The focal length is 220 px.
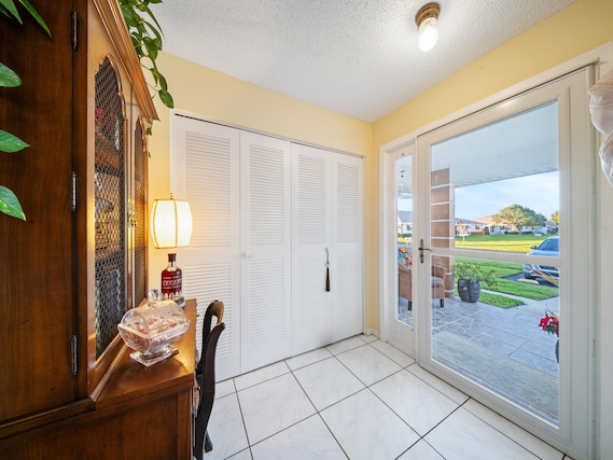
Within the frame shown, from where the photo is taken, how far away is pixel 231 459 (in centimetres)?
125

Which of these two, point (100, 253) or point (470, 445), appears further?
point (470, 445)

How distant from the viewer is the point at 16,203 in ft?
1.51

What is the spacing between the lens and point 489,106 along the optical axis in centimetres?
155

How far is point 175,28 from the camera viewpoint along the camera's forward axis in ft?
4.82

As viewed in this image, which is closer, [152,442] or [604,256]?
[152,442]

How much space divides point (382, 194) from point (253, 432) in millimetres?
2336

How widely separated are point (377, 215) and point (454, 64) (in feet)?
4.83

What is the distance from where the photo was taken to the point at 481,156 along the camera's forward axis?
165 centimetres

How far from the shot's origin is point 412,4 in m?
1.23

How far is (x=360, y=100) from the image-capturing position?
2.17 metres

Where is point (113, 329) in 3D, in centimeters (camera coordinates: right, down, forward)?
(-72, 37, 86)

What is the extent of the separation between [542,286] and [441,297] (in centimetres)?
72

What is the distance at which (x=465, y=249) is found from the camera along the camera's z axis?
1.74m

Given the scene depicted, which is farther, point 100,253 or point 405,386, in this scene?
point 405,386

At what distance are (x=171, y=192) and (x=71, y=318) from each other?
1.32m

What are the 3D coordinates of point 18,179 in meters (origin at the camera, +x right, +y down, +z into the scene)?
(-0.64, -0.11, 0.52)

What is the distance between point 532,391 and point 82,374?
7.74 ft

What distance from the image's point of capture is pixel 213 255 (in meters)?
1.86

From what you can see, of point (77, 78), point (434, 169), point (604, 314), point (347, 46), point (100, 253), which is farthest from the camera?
point (434, 169)

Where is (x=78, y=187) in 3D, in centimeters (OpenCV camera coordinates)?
(-56, -10, 56)

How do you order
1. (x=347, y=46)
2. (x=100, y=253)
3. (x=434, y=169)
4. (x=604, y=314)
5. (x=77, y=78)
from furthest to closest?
(x=434, y=169) → (x=347, y=46) → (x=604, y=314) → (x=100, y=253) → (x=77, y=78)

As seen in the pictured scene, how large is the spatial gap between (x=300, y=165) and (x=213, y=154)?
2.64 feet
